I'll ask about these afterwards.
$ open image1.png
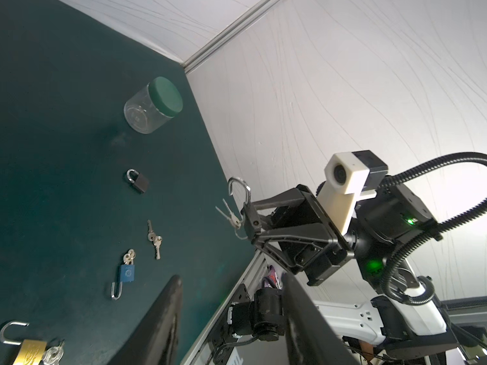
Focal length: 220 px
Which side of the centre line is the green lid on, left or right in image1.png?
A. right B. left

B

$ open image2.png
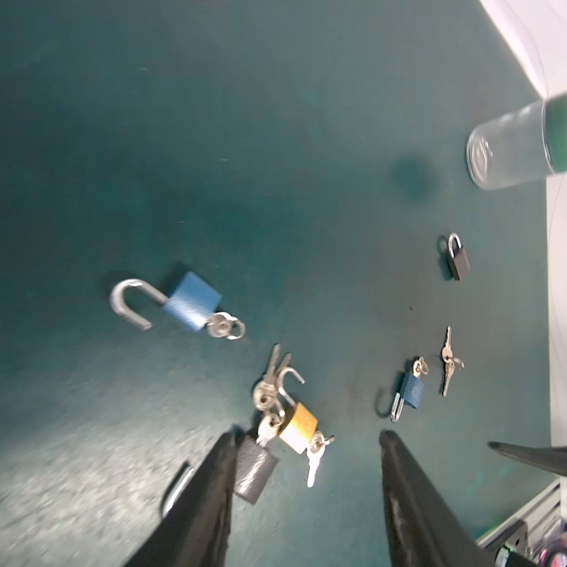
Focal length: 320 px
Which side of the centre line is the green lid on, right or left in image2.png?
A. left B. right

B

